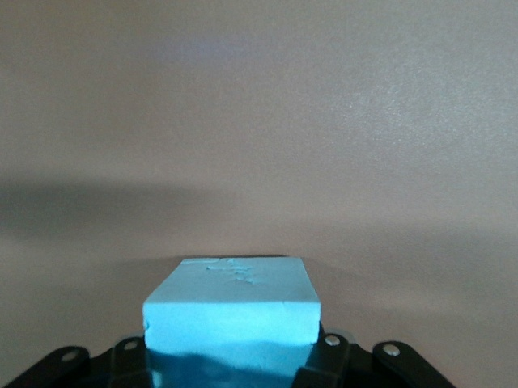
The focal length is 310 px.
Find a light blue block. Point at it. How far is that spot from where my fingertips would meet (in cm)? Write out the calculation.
Where the fingertips would meet: pixel (240, 309), depth: about 16.4 cm
Light blue block: pixel (239, 317), depth: about 10.5 cm
Ahead = object depth - fingertip depth = 10.5 - 16.4 = -5.9 cm
Right of the fingertips: about 0.4 cm
Down from the fingertips: about -1.9 cm
Distance = sqrt(ahead^2 + right^2 + down^2) = sqrt((-5.9)^2 + 0.4^2 + (-1.9)^2) = 6.2 cm
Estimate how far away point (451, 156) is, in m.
0.168
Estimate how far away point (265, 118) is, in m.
0.166
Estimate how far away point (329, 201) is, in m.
0.171
